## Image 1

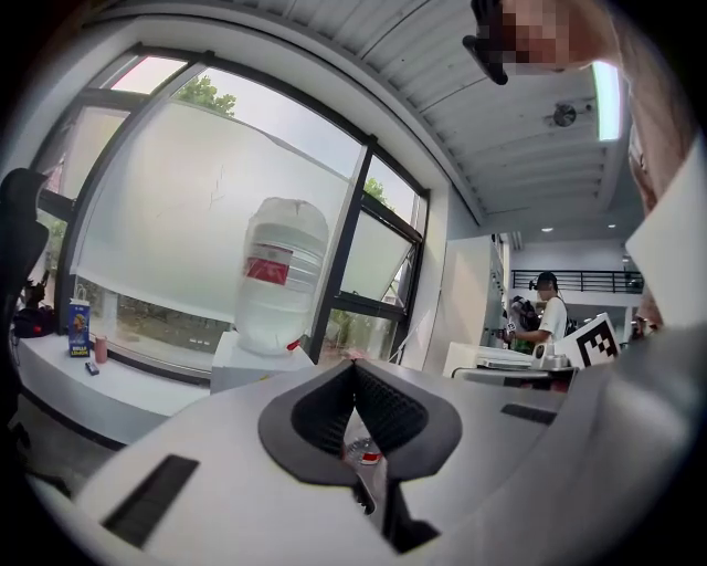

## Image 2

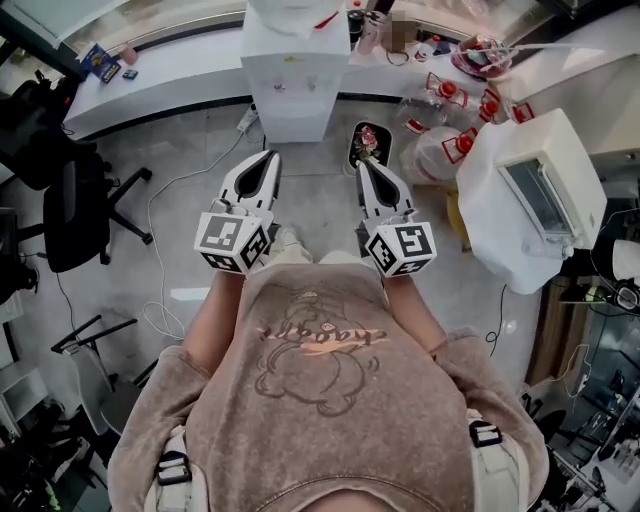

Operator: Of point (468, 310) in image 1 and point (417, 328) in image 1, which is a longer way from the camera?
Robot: Point (417, 328) in image 1.
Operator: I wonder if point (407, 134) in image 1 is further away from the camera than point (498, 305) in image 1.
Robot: Nope.
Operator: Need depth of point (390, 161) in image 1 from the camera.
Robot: Approximately 1.482 m.
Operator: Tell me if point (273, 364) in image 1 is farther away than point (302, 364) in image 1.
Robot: Nope.
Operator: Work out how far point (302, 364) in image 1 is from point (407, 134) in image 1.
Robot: Approximately 1.848 m.
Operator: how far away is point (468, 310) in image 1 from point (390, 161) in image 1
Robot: Approximately 1.592 m.
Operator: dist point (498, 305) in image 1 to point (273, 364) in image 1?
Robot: Approximately 1.979 m.
